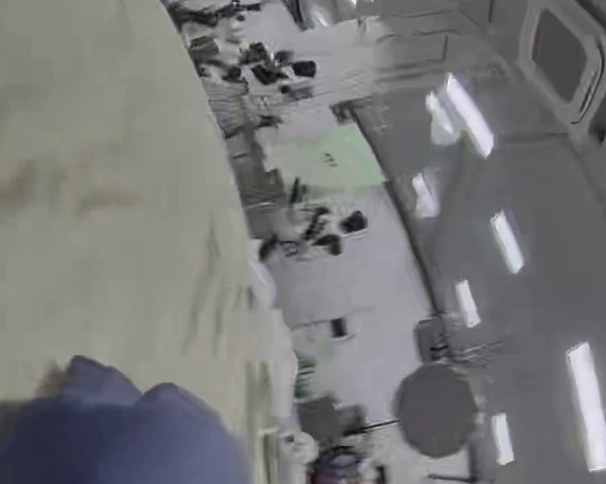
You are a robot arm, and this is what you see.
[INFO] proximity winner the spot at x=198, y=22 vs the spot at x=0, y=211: The spot at x=0, y=211
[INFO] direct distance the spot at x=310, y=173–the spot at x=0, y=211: 5.6m
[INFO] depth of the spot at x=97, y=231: 0.2m
